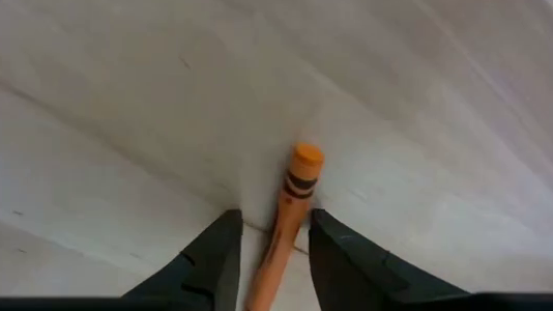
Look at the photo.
Which horizontal and vertical shift centers the end effector on the orange crayon? Report lengths in centimetres.
right by 0.6 / up by 2.5

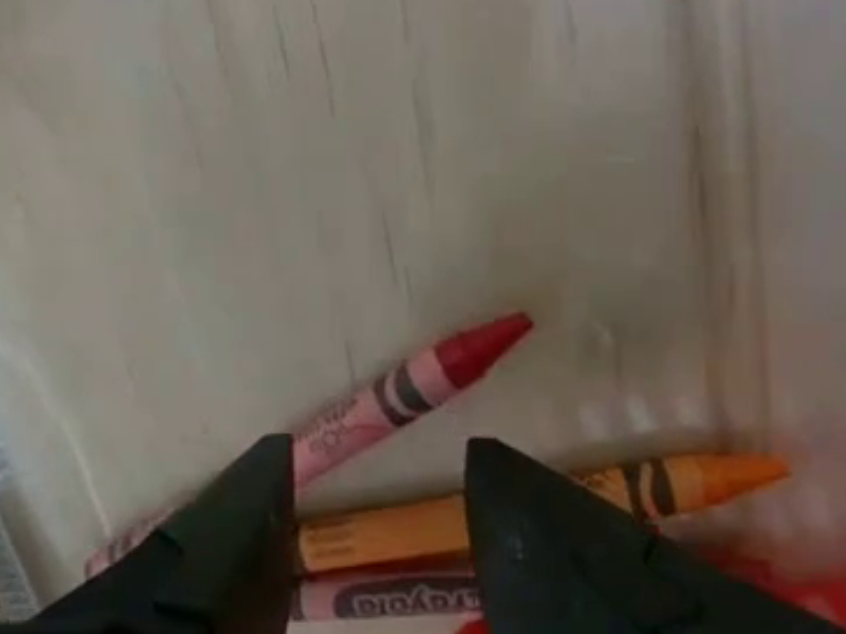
Which horizontal and vertical shift centers the end effector on the orange crayon at (684, 483)? Report lengths in centimetres.
right by 4.7 / down by 0.5

